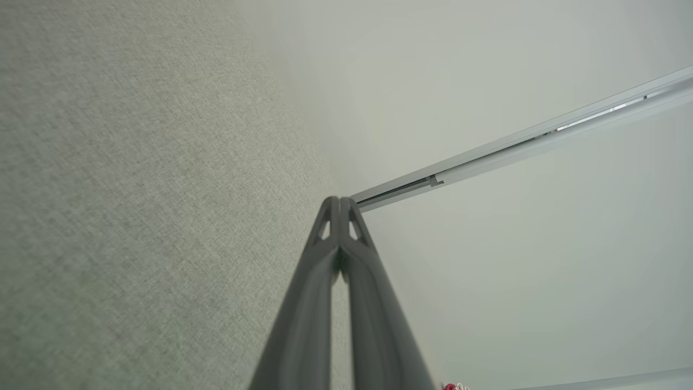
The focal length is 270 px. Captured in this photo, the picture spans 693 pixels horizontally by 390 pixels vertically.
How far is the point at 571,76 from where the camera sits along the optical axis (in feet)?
1.85

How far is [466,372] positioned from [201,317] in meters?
1.24

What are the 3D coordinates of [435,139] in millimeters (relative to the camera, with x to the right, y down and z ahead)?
(227, -119, 674)

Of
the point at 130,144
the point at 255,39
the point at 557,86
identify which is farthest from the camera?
the point at 557,86

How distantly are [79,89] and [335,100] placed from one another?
1.868 ft

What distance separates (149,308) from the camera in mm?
128

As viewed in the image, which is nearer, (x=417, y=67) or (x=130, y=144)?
(x=130, y=144)

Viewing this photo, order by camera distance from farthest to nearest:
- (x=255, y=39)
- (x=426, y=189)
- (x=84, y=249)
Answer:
(x=426, y=189)
(x=255, y=39)
(x=84, y=249)

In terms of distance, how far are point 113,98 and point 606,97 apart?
0.85m

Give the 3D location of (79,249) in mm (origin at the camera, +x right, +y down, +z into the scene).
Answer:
(-119, 28, 113)

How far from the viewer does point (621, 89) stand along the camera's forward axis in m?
0.56

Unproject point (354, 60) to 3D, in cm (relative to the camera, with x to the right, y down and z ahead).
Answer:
(2.1, -29.5, 61.8)

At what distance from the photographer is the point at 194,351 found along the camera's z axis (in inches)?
5.45

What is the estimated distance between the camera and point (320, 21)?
59.4cm

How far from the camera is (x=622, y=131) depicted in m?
0.60

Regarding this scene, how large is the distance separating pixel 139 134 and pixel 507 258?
2.984 ft

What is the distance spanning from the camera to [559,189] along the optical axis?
0.68 meters

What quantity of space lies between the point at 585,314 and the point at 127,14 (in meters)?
1.19

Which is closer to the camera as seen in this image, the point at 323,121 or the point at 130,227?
the point at 130,227

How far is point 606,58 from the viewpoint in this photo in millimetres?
538

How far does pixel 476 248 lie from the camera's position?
0.79 m

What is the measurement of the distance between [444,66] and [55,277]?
2.215ft

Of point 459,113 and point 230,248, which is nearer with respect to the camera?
point 230,248
